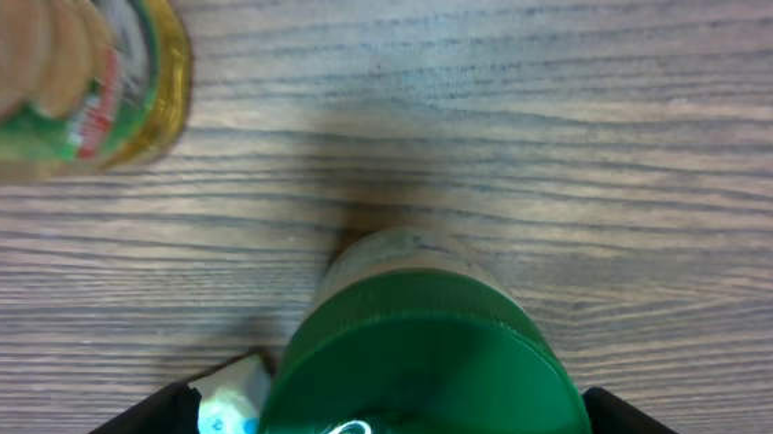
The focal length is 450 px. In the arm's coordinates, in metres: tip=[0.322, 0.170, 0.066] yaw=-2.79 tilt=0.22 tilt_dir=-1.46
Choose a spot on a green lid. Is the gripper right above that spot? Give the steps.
Green lid: at (424, 403)
Spot straight below the gripper: (397, 408)
Offset right in the image ≈ 0.003 m
Offset up in the image ≈ 0.012 m
Image right, in the arm's axes = (cos(yaw), sin(yaw)) = (cos(-2.79), sin(-2.79)) = (-0.939, -0.344)
Image up, in the arm's axes = (-sin(yaw), cos(yaw)) = (0.344, -0.939)
Move = offset right × image right + offset up × image up = 0.003 × (-0.939, -0.344) + 0.012 × (0.344, -0.939) = (0.001, -0.012) m
Goal = tip + move = (0.322, 0.170) + (0.001, -0.012) = (0.323, 0.158) m
Length of the move = √(0.001² + (-0.012)²) = 0.012 m
Lined up (within 0.02 m)? 0.012 < 0.02, so yes
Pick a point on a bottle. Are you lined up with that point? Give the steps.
Bottle: at (77, 63)
Spot straight below the gripper: (397, 408)
Offset right in the image ≈ -0.069 m
Offset up in the image ≈ 0.072 m
Image right, in the arm's axes = (cos(yaw), sin(yaw)) = (cos(-2.79), sin(-2.79)) = (-0.939, -0.344)
Image up, in the arm's axes = (-sin(yaw), cos(yaw)) = (0.344, -0.939)
Move = offset right × image right + offset up × image up = -0.069 × (-0.939, -0.344) + 0.072 × (0.344, -0.939) = (0.090, -0.044) m
Goal = tip + move = (0.322, 0.170) + (0.090, -0.044) = (0.412, 0.126) m
Length of the move = √(0.090² + (-0.044)²) = 0.100 m
Lined up (within 0.02 m)? 0.100 ≥ 0.02, so no
